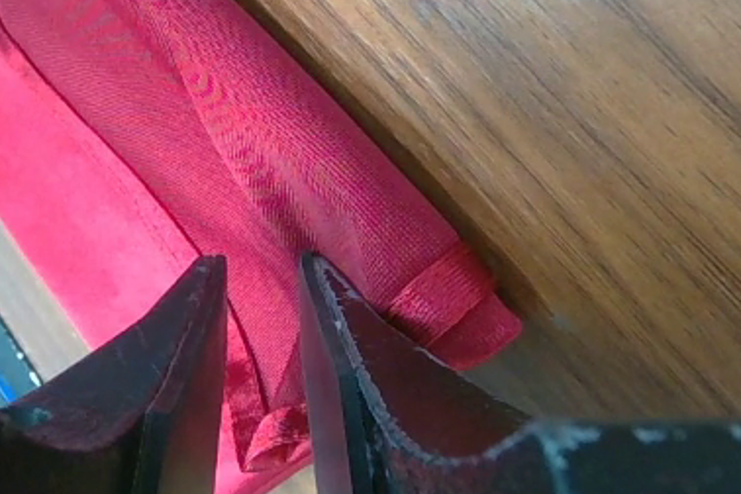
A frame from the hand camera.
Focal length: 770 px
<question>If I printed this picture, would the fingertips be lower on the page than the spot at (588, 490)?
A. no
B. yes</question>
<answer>A. no</answer>
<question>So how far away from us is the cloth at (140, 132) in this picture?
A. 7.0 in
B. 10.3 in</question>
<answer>A. 7.0 in</answer>
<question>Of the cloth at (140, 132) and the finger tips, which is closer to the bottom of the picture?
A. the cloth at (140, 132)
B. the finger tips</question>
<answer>B. the finger tips</answer>
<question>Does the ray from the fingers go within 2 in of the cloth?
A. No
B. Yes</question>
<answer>B. Yes</answer>
